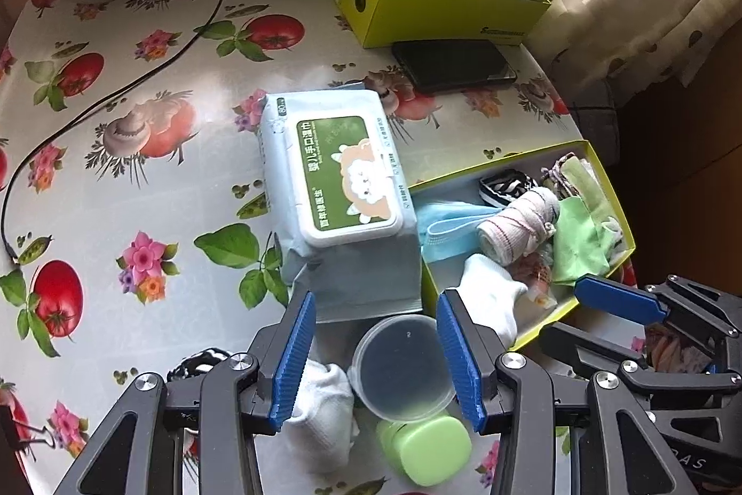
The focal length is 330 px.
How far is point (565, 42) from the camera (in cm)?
40.3
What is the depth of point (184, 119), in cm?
25.9
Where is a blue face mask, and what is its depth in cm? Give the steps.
Pixel: (444, 224)
Opposite edges: (454, 201), (463, 253)
Apparent size = √((463 − 454)² + (253 − 201)²) = 53 px
Actual size ≈ 4.3 cm
Distance from the camera = focal length × actual size ÷ apparent size = 330 × 4.3 ÷ 53 = 26.8 cm
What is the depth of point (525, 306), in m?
0.26
